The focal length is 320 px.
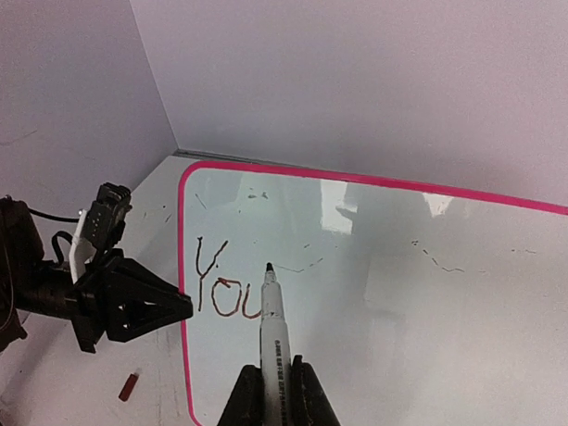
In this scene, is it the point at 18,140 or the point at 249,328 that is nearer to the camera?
the point at 249,328

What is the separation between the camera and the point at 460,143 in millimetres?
491

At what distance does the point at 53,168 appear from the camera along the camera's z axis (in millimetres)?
509

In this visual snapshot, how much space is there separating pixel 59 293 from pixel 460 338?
351 mm

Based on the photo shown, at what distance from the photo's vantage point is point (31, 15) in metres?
0.37

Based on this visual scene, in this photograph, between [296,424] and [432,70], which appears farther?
[432,70]

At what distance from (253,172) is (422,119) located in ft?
1.27

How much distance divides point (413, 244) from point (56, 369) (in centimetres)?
55.2

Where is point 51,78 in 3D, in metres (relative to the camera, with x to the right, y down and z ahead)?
(-0.435, -0.257, 0.452)

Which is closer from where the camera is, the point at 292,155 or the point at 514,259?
the point at 514,259

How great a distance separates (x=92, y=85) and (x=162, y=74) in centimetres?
18.2

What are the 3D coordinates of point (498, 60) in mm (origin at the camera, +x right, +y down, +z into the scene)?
(316, -224, 359)

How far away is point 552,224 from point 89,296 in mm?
367

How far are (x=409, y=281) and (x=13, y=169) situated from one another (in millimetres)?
628

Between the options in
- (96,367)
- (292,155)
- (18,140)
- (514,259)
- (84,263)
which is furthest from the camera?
(292,155)

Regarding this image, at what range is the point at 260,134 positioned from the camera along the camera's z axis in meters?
0.69

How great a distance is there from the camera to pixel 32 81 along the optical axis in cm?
41.9

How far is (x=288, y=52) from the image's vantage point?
0.51m

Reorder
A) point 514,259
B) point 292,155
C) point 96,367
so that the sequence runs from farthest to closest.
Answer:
point 292,155 > point 96,367 > point 514,259

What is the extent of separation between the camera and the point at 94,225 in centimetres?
23.8

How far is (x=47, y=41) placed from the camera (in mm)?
417

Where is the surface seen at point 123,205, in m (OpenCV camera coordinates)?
(-0.139, -0.007, 0.254)

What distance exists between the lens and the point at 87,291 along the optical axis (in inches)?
9.24
